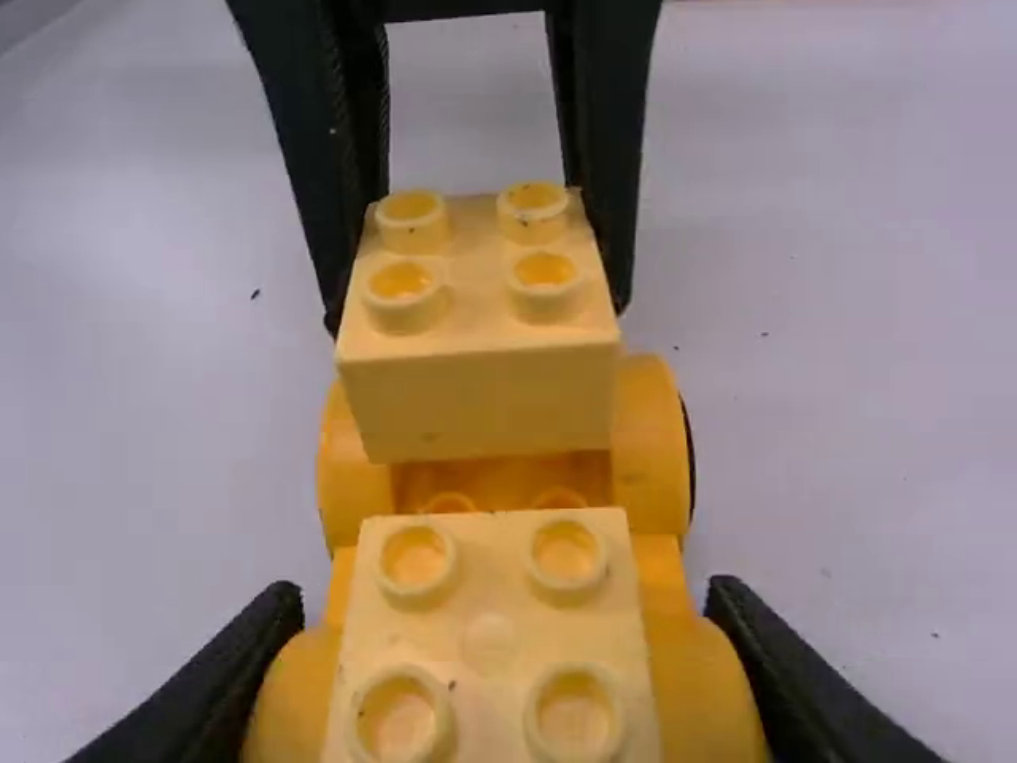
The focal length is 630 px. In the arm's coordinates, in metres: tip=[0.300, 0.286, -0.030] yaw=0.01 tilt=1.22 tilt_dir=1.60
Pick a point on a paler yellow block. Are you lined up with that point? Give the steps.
Paler yellow block: at (479, 345)
Going straight down, the gripper lands at: (515, 617)
Error right in the picture ≈ -0.003 m
Error up in the picture ≈ 0.014 m
Picture right, in the arm's axes = (cos(yaw), sin(yaw)) = (cos(0.01), sin(0.01)) = (1.000, 0.010)
Picture up, in the arm's axes = (-sin(yaw), cos(yaw)) = (-0.010, 1.000)
Move = error right * picture right + error up * picture up = -0.003 * (1.000, 0.010) + 0.014 * (-0.010, 1.000) = (-0.003, 0.014) m
Goal = tip + move = (0.300, 0.286) + (-0.003, 0.014) = (0.297, 0.300) m
Length of the move = sqrt((-0.003)^2 + 0.014^2) = 0.014 m
Lined up (within 0.02 m)? 0.014 < 0.02, so yes
